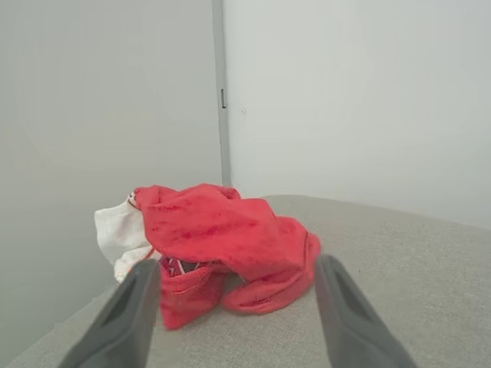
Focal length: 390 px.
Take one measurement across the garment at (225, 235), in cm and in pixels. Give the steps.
Physical size ≈ 11.2 cm
Edge pixels: (217, 185), (239, 313)
Size in the image = √((239 - 217)² + (313 - 185)²) = 130 px
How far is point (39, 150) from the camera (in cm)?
48.9
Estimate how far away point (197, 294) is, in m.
0.304
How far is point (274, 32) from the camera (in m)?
0.687
